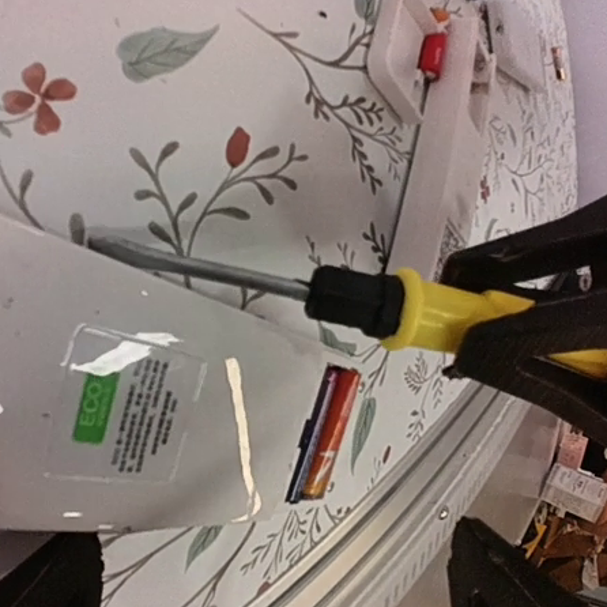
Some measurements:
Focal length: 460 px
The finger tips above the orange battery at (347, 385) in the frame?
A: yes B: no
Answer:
B: no
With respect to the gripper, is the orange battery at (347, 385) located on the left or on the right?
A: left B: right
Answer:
B: right
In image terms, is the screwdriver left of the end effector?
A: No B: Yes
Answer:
A: No
